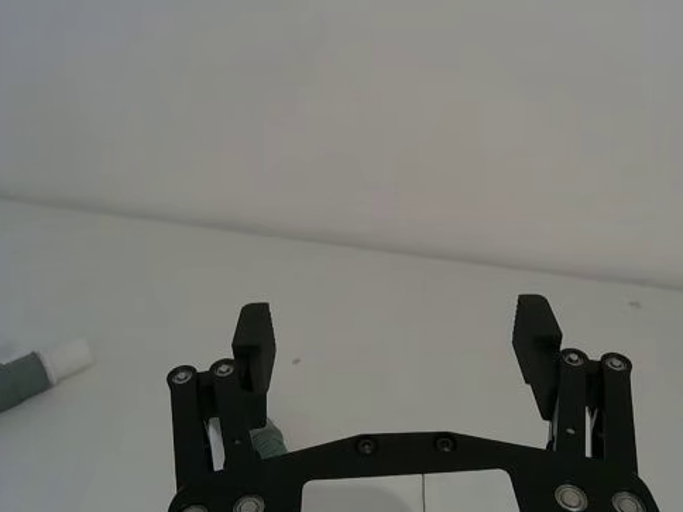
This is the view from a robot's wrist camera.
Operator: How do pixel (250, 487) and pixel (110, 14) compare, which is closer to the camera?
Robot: pixel (250, 487)
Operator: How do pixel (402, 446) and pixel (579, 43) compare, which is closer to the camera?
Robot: pixel (402, 446)
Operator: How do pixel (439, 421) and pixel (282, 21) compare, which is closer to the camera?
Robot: pixel (439, 421)
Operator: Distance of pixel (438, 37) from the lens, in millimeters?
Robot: 383
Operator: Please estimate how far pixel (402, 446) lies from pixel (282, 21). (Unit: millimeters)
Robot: 363
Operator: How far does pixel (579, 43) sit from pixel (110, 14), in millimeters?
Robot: 351
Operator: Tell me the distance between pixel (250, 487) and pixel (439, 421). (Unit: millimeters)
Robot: 239
